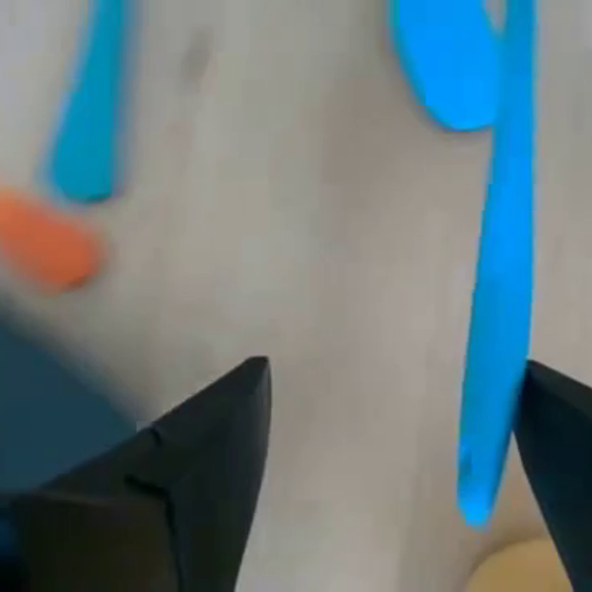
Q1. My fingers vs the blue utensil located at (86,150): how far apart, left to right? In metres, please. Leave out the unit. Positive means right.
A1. -0.098

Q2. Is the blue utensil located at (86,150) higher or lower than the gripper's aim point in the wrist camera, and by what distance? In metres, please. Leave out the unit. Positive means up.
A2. 0.038

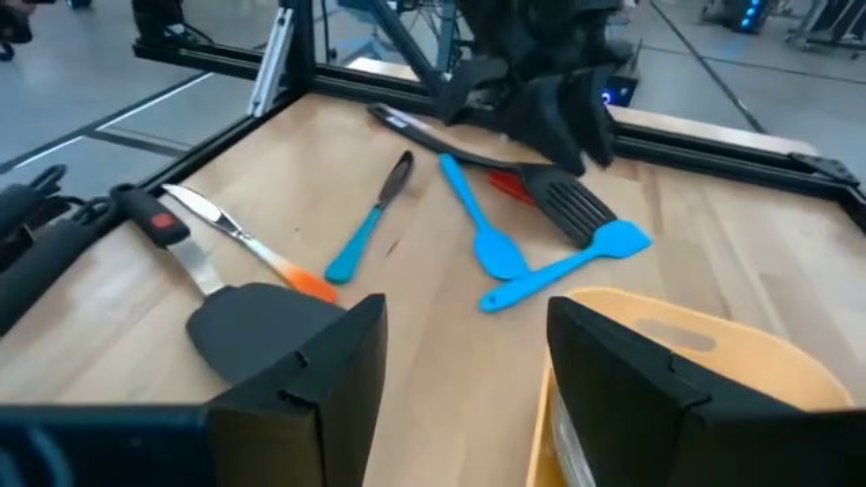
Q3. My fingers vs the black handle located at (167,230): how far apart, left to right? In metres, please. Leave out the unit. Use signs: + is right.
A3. -0.213

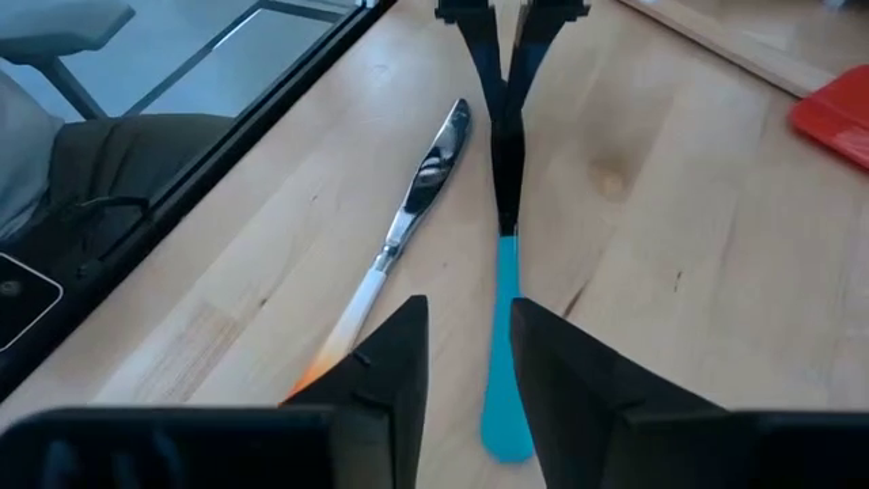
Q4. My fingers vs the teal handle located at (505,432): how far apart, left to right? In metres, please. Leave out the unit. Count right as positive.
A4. 0.018

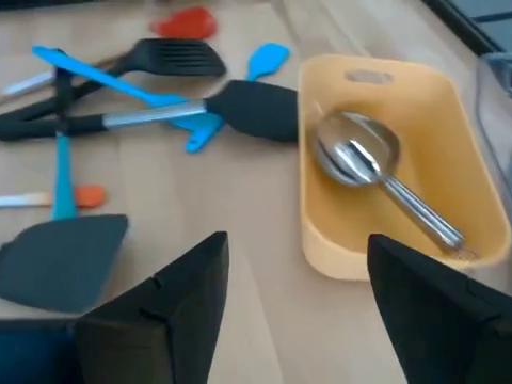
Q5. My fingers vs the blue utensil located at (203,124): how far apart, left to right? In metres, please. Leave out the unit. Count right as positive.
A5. -0.082

